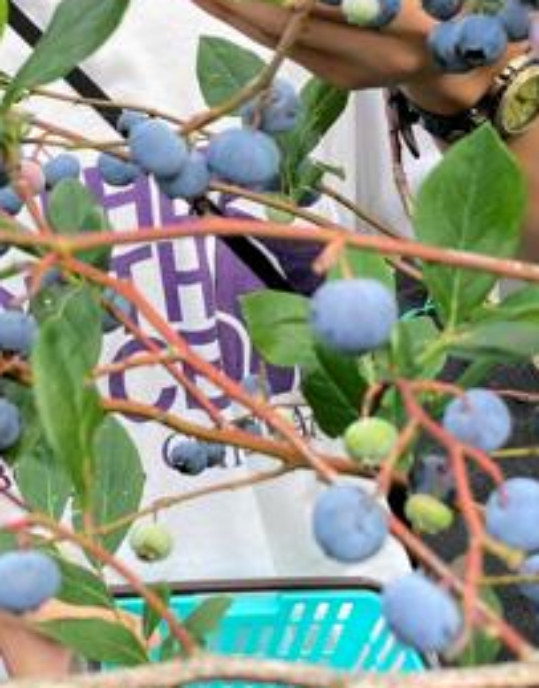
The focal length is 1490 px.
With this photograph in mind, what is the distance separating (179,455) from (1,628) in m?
0.23

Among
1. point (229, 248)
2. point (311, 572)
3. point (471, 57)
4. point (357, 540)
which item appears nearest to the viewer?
point (357, 540)

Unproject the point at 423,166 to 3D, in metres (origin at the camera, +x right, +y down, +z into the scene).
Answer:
(0.13, -0.15, 1.23)

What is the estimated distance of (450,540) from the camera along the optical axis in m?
2.55

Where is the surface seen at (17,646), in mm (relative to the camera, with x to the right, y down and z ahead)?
(-169, 203, 1023)

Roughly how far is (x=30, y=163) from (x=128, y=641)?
268 mm

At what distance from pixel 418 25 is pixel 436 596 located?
12.5 inches

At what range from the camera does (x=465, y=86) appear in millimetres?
794

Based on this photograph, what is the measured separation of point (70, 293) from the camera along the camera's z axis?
24.9 inches

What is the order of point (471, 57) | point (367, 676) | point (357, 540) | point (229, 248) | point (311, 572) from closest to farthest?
1. point (367, 676)
2. point (357, 540)
3. point (471, 57)
4. point (229, 248)
5. point (311, 572)

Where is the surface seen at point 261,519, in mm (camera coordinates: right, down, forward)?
(-7, 152, 1312)

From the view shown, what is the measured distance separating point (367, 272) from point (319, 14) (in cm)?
11

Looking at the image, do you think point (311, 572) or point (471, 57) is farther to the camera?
point (311, 572)

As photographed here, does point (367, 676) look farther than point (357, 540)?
No

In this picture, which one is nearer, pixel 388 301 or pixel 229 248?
pixel 388 301

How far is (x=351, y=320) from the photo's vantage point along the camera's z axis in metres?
0.49

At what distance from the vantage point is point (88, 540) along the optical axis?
0.63 m

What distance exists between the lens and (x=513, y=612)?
2481mm

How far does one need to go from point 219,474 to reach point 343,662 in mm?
264

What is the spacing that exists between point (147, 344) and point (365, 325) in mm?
146

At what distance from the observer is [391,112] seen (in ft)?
3.71

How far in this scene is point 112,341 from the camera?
1194 millimetres

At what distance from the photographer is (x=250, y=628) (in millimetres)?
1322
